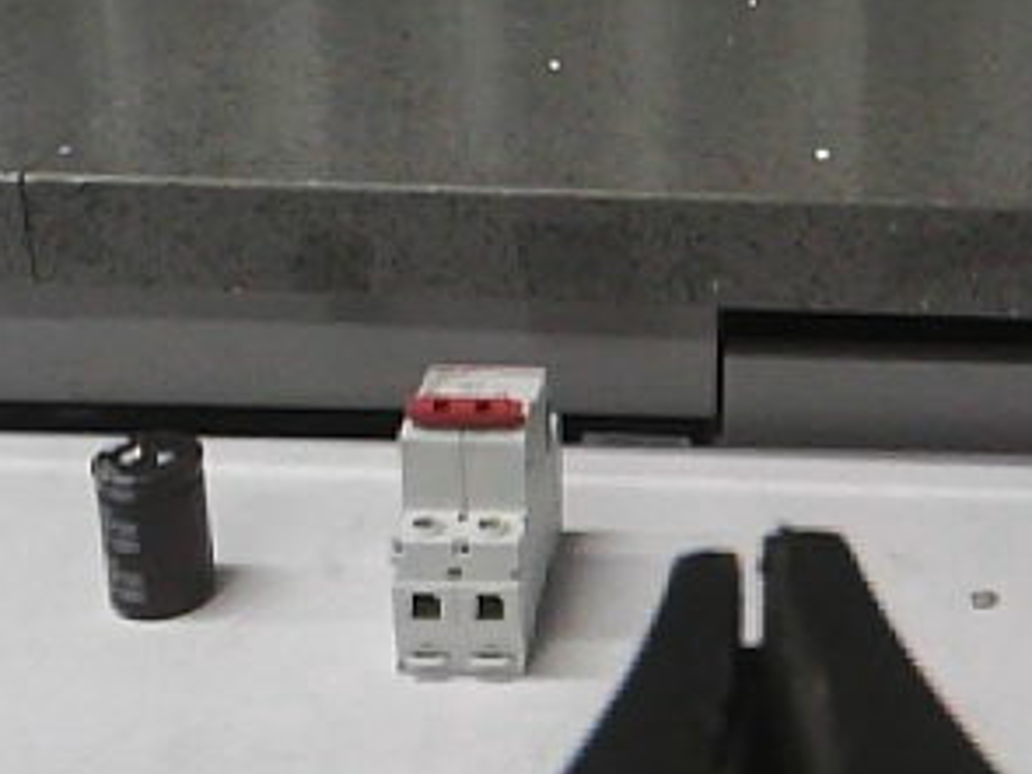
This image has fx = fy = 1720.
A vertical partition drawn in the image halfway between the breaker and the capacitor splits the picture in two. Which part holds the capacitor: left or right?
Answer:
left
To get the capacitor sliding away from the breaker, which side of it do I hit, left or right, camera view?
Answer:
right
